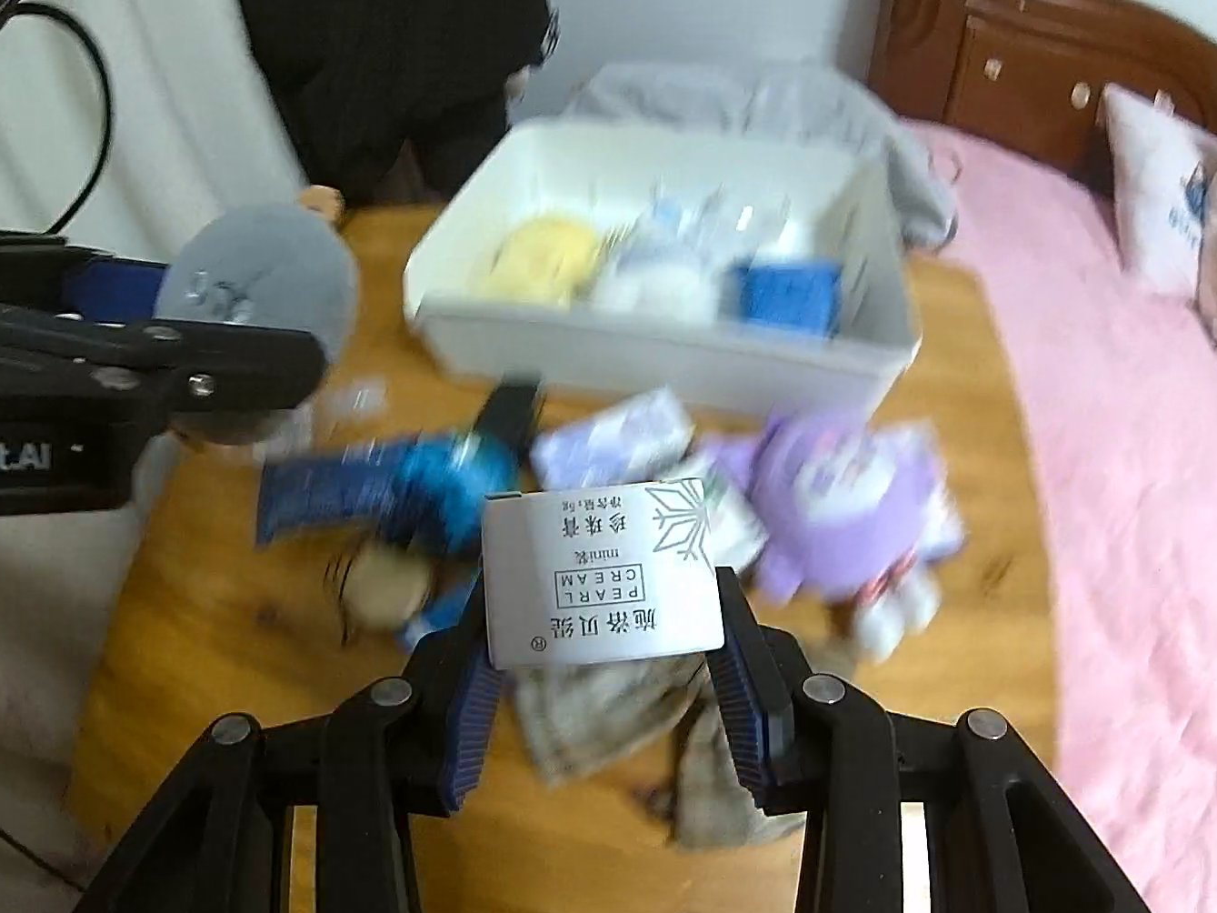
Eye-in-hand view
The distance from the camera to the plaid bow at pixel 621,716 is 24.4 cm.
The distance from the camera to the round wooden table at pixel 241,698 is 26.2 cm.
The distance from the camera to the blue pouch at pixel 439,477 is 29.7 cm.
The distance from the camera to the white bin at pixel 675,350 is 30.4 cm.
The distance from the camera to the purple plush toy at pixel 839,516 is 24.7 cm.
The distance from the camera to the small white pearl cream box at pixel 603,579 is 8.9 cm.
